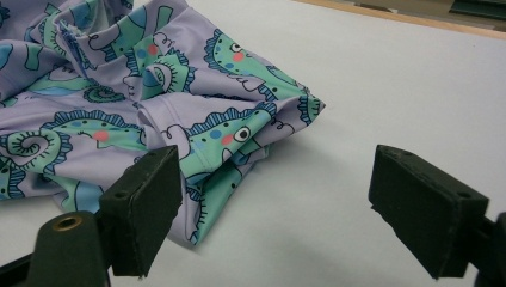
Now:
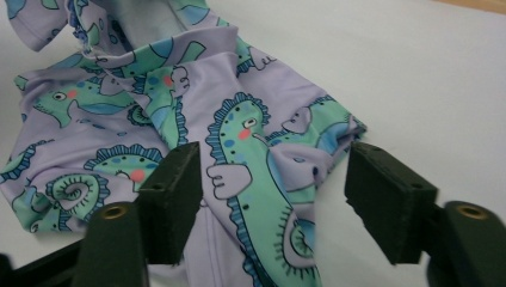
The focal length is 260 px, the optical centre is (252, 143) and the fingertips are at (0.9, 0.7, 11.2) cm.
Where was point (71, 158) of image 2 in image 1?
[24, 120]
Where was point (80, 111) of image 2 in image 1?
[29, 93]
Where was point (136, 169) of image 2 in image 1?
[99, 130]
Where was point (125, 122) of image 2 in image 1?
[82, 99]
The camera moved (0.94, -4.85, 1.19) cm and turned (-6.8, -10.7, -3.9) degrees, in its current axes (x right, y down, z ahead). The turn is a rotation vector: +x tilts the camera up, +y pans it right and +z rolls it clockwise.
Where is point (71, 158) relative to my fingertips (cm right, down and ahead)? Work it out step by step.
Same point in image 1: (24, 120)
Lens distortion: small
Without the rotation = (24, 120) rotated by (6.8, 10.7, 3.9) degrees = (98, 81)
Shift in y = 81 - 158 = -77 px
Pixels from centre = 81 - 143 = -62 px
Depth = (focal length * move down - pixels from centre * move ahead) / shift = (260 * (-4.85) - (-62) * 1.19) / (-77) = (-1261 - (-73.78)) / (-77) = -1187.22 / (-77) = 15.4 cm
Right of the camera = (x - centre x) * depth / focal length = (71 - 252) * 15.4 / 260 = -10.7 cm
Down from the camera = (y - centre y) * depth / focal length = (158 - 143) * 15.4 / 260 = 0.9 cm
From the fingertips = (right, down, depth) - fingertips = (-10.7, 0.9, 15.4) - (0.9, 0.7, 11.2) = (-11.6, 0.2, 4.2) cm
If I closed now, would that point be between the fingertips? no
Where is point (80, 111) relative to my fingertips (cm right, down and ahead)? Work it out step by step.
Same point in image 1: (29, 93)
Lens distortion: small
Without the rotation = (29, 93) rotated by (6.8, 10.7, 3.9) degrees = (101, 56)
Shift in y = 56 - 111 = -55 px
Pixels from centre = 56 - 143 = -87 px
Depth = (focal length * move down - pixels from centre * move ahead) / shift = (260 * (-4.85) - (-87) * 1.19) / (-55) = (-1261 - (-103.53)) / (-55) = -1157.47 / (-55) = 21.0 cm
Right of the camera = (x - centre x) * depth / focal length = (80 - 252) * 21.0 / 260 = -13.9 cm
Down from the camera = (y - centre y) * depth / focal length = (111 - 143) * 21.0 / 260 = -2.6 cm
From the fingertips = (right, down, depth) - fingertips = (-13.9, -2.6, 21.0) - (0.9, 0.7, 11.2) = (-14.8, -3.3, 9.8) cm
If I closed now, would that point be between the fingertips? no
